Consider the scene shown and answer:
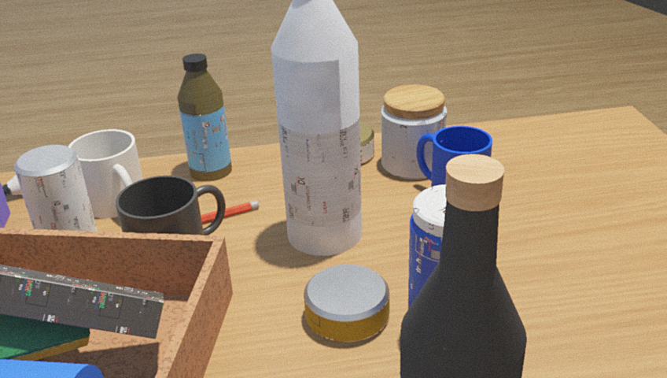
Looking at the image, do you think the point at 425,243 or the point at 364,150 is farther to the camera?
the point at 364,150

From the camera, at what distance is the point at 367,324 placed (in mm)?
688

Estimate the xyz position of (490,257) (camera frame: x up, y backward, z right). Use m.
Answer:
(-0.037, -0.396, 0.086)

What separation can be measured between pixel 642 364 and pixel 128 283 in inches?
20.19

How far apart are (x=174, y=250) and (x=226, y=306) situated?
7.9 cm

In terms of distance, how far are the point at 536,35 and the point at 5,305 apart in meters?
3.182

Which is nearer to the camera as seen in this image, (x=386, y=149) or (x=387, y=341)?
(x=387, y=341)

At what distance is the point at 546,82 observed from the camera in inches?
116.92

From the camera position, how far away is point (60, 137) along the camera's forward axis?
2.719m

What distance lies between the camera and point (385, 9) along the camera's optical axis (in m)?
3.845

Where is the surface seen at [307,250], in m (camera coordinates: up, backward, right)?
(-0.070, -0.820, -0.029)

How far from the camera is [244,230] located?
86.7 cm

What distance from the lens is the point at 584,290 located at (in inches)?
29.55

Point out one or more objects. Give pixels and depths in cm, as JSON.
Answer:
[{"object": "jar", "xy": [409, 126], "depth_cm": 90.4}, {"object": "bottle", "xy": [204, 121], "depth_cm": 92.0}]

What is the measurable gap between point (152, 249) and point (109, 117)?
2248mm

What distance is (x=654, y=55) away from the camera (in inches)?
124.57

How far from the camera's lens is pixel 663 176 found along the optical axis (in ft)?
3.063

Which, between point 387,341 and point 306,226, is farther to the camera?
point 306,226
